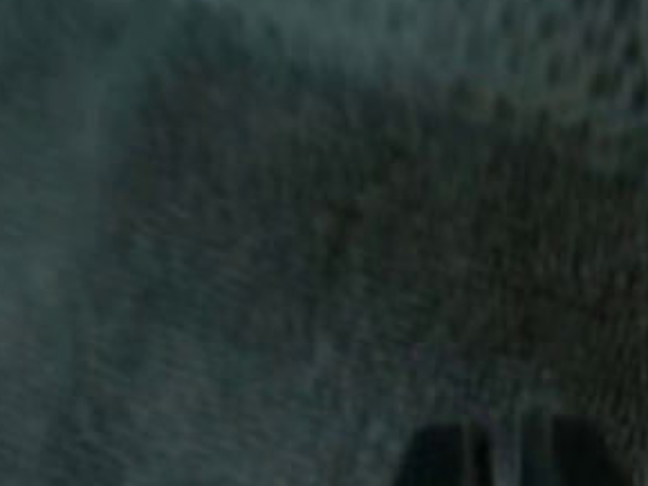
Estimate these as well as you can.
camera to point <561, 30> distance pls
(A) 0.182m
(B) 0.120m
A

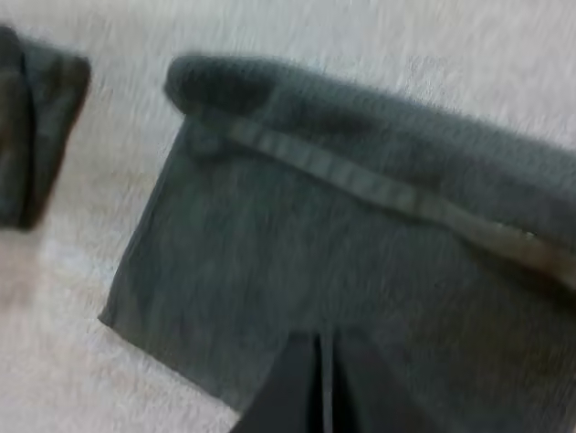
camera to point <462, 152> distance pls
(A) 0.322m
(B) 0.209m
A

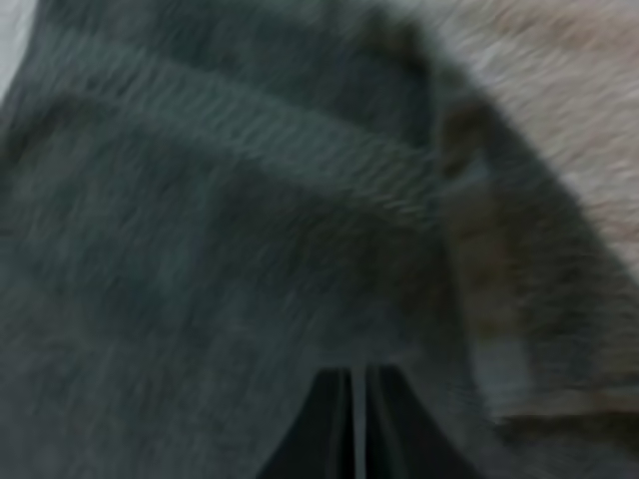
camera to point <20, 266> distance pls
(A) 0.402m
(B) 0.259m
B

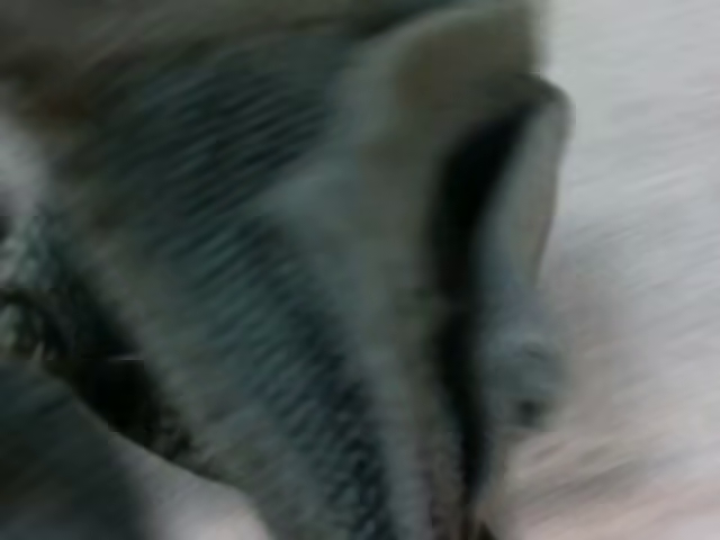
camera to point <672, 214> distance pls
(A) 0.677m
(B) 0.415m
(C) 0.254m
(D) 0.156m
C

